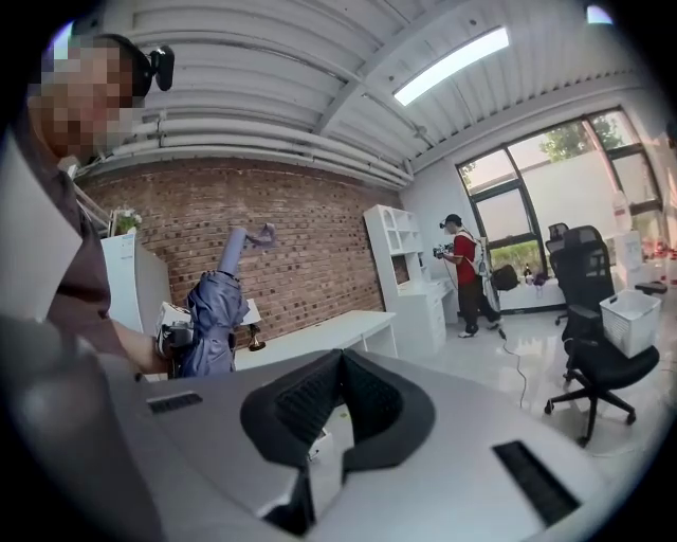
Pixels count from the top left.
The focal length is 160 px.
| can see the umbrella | yes |
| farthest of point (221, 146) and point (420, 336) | point (420, 336) |
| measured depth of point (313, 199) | 1.74 m |
